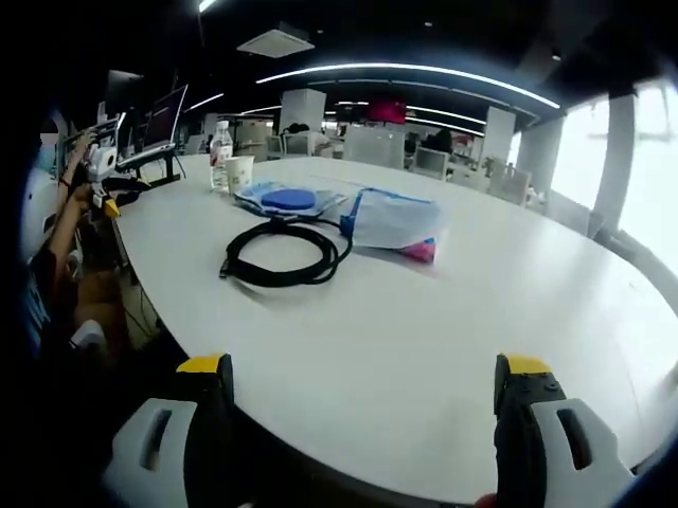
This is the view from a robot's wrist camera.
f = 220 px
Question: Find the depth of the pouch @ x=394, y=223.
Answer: 10.7 in

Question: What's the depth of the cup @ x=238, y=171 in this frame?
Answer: 16.2 in

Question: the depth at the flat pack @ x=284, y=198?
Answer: 15.2 in

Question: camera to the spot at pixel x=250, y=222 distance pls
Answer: 12.7 in

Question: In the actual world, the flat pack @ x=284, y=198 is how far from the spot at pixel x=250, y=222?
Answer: 3.6 in

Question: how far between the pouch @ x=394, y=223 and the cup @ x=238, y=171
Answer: 14.3 in

